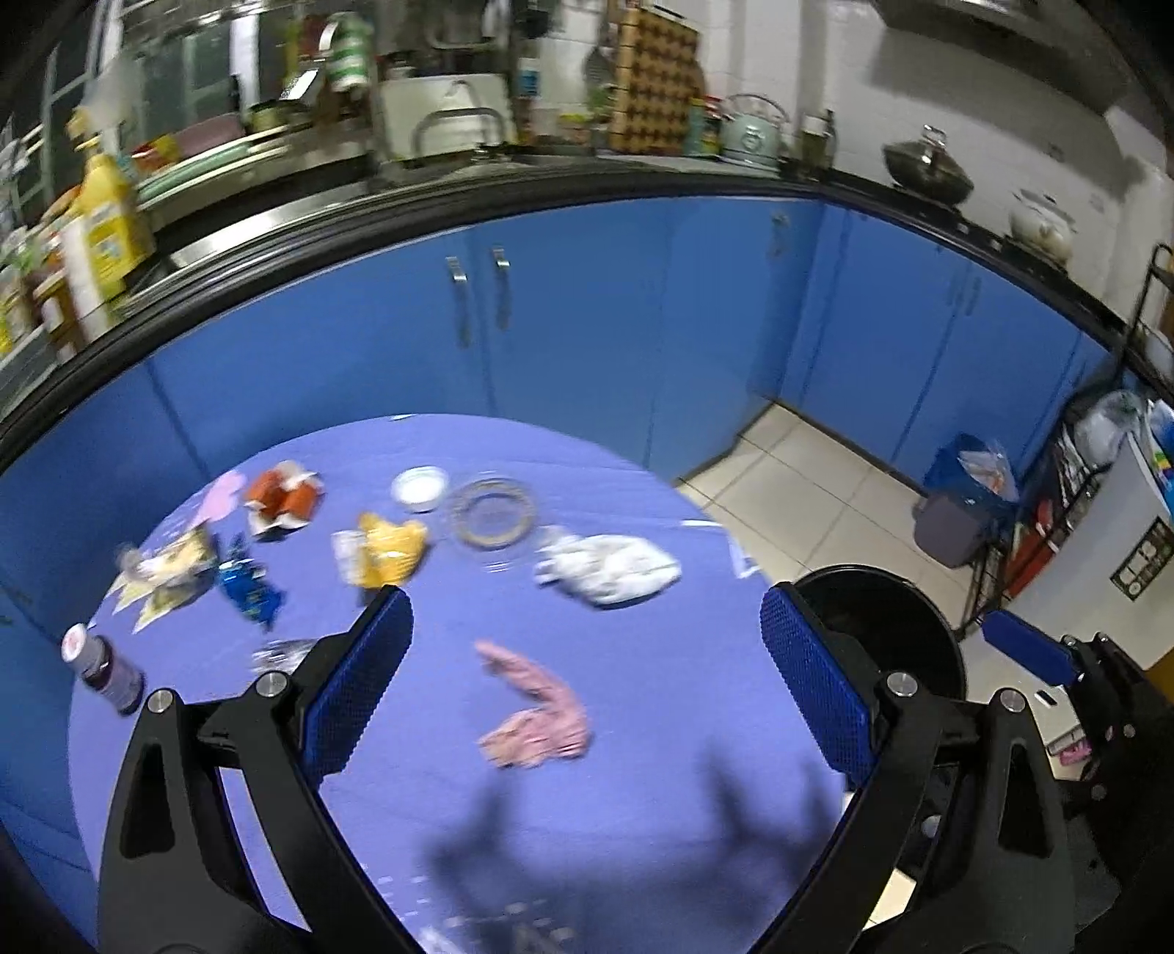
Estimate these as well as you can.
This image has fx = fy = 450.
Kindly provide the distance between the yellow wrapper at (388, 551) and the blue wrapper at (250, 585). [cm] 10.1cm.
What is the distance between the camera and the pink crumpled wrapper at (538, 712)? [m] 0.200m.
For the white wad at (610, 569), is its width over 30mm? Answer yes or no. Yes.
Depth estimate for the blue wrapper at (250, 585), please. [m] 0.228m.
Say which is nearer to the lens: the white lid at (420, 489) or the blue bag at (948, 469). The white lid.
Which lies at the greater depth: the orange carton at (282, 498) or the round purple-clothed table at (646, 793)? The orange carton.
